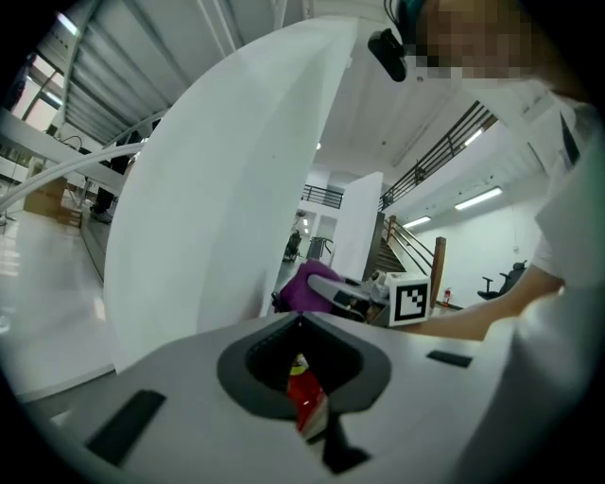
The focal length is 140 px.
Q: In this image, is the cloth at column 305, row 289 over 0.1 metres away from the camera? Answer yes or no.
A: Yes
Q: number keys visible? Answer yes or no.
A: No
